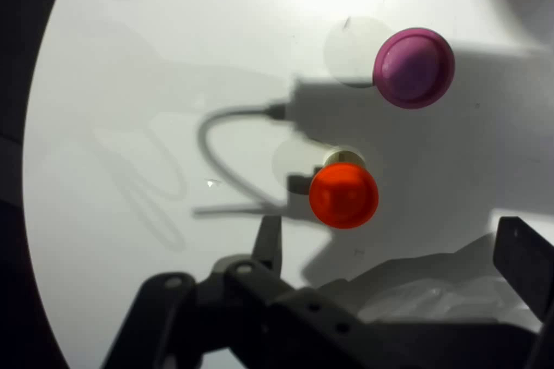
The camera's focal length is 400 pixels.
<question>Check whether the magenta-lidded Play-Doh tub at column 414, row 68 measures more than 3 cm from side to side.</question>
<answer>Yes</answer>
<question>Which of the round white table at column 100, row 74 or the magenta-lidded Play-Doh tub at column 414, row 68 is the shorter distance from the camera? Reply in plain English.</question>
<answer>It's the magenta-lidded Play-Doh tub.</answer>
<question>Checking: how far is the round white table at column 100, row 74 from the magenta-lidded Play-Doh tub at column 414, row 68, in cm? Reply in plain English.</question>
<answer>It's about 25.6 cm.</answer>
